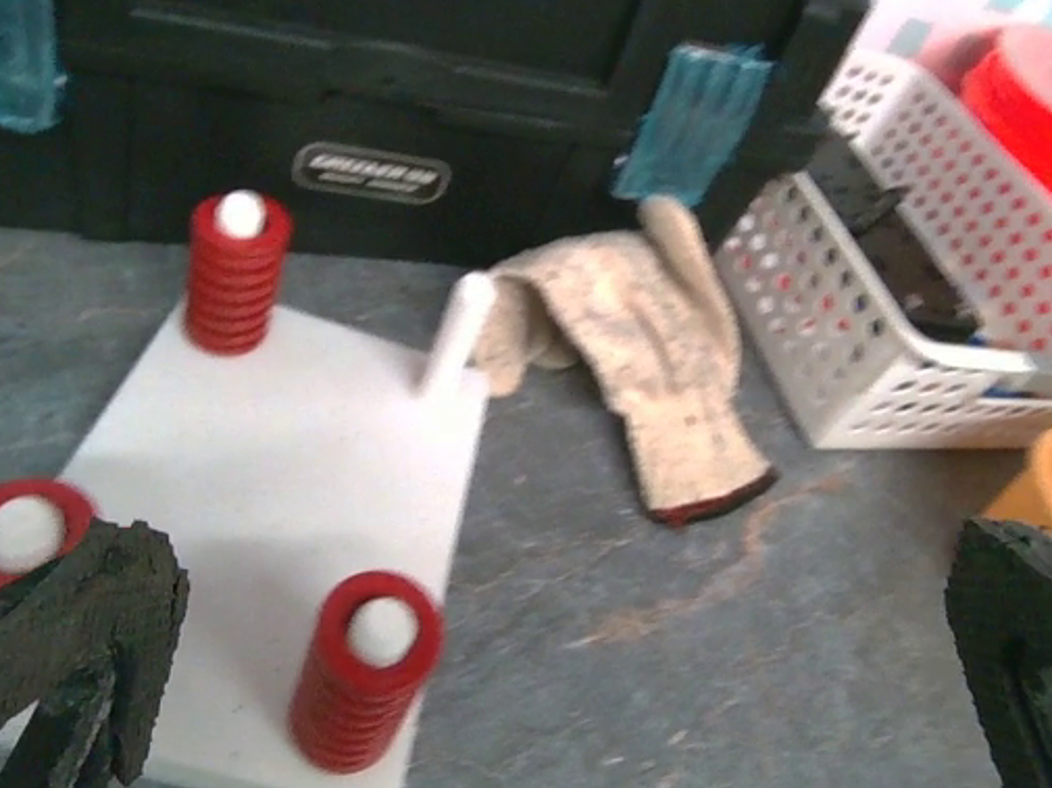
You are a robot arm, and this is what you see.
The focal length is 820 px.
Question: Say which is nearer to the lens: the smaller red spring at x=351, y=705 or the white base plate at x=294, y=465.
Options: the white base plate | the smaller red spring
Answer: the smaller red spring

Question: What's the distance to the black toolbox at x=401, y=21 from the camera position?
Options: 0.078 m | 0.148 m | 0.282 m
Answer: 0.282 m

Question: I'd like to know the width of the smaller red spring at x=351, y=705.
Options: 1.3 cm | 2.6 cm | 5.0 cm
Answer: 2.6 cm

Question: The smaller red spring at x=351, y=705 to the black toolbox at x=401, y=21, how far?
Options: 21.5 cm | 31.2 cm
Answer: 21.5 cm

